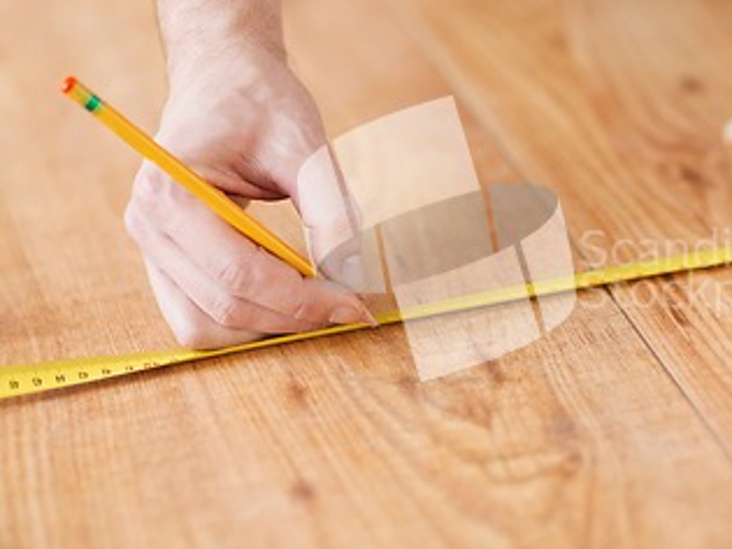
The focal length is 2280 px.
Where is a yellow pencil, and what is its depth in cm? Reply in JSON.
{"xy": [184, 175], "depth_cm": 90.9}
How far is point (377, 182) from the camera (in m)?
1.06
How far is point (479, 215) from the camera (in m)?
1.04
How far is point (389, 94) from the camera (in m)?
1.15
